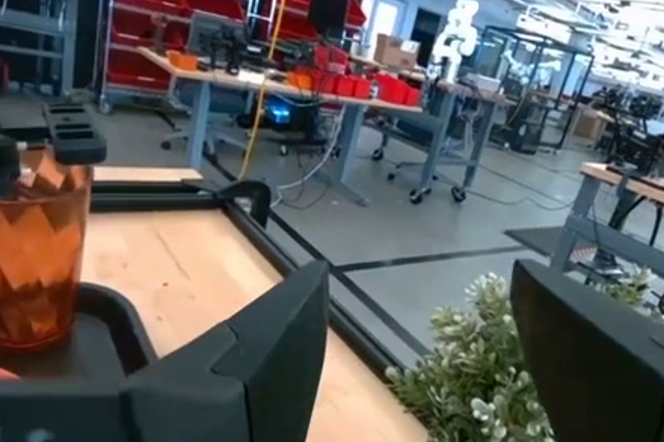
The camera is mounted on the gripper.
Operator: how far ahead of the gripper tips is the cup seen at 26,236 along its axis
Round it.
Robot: 21 centimetres
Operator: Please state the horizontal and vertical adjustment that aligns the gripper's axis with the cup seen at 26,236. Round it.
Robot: left 26 centimetres, then down 9 centimetres
